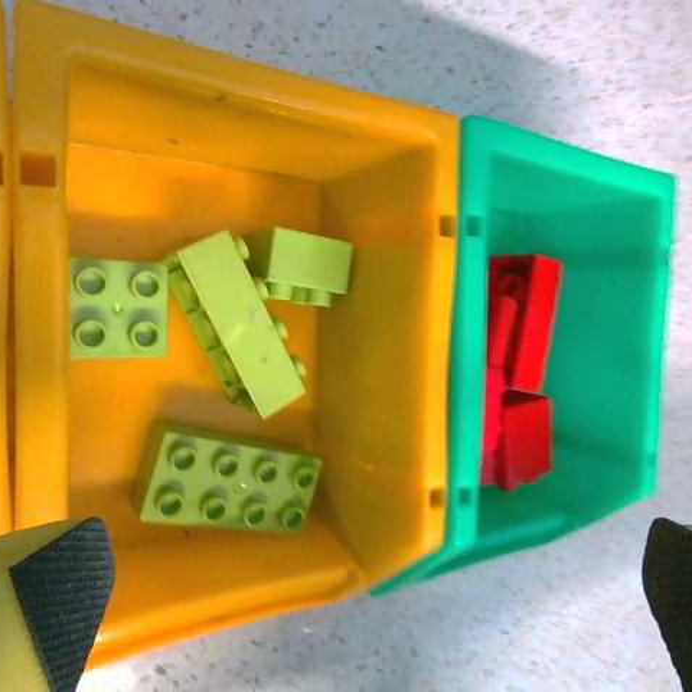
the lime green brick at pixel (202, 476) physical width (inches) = 1.2
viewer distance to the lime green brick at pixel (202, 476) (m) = 0.198
